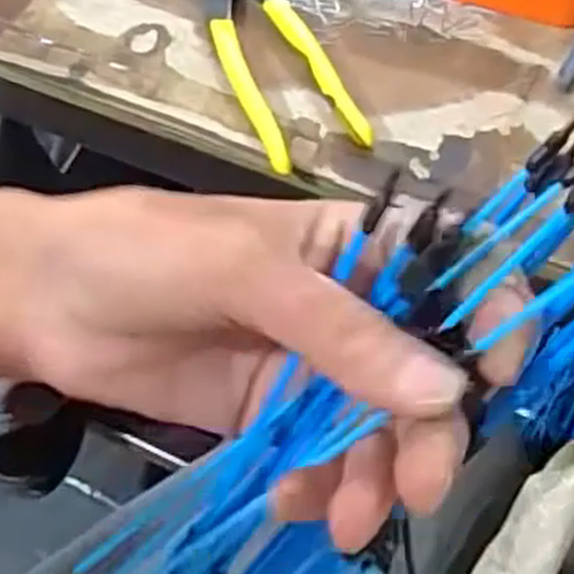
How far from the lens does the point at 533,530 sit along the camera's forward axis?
0.350m

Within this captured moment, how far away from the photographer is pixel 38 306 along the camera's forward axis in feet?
0.839

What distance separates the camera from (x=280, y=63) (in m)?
0.450

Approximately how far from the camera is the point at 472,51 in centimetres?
44.3

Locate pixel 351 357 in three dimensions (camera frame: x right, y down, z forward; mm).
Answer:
(16, 16, 217)

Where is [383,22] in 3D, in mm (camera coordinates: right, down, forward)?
(51, -141, 463)

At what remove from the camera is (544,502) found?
35.5 cm

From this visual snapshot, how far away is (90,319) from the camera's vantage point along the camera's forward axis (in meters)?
0.250

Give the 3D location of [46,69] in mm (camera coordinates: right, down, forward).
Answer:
(-122, -112, 462)

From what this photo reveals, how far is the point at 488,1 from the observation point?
454 millimetres

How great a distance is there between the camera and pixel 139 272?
0.234 metres

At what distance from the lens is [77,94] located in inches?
17.93
